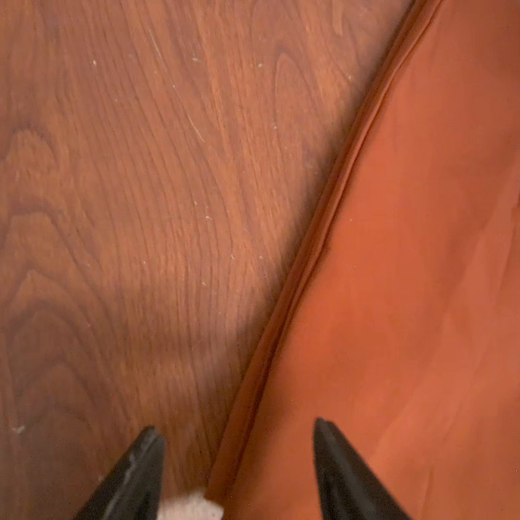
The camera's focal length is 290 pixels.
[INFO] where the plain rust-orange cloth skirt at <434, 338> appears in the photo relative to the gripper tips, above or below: above
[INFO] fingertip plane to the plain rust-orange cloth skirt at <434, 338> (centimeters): 5.7
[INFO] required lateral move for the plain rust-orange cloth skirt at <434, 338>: right
